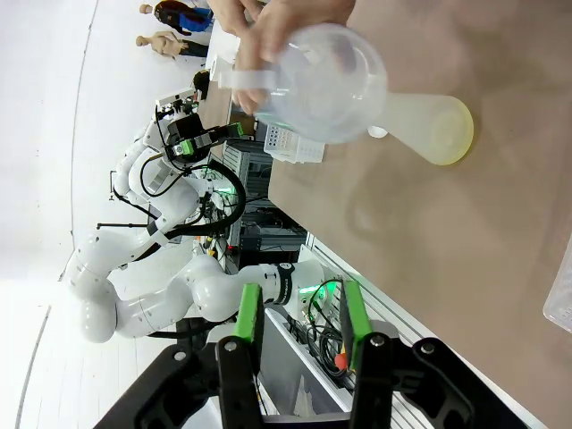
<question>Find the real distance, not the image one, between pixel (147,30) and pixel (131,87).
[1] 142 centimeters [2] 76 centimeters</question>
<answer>2</answer>
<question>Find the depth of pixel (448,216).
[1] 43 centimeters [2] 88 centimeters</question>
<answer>1</answer>
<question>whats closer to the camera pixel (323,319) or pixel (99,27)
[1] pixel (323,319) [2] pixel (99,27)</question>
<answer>1</answer>
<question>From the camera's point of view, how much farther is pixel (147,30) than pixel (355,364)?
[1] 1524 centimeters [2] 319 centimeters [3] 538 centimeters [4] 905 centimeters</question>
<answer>2</answer>
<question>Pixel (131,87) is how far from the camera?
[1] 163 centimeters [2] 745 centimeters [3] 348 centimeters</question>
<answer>3</answer>
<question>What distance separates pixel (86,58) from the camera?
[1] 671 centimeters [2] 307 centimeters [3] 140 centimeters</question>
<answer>2</answer>
